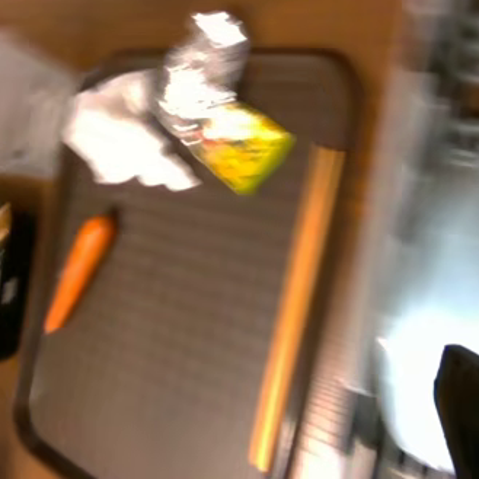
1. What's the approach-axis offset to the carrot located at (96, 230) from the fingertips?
320 millimetres.
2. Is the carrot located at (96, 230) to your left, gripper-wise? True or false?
True.
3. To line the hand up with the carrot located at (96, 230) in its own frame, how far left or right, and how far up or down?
Left by 108 millimetres; down by 125 millimetres.
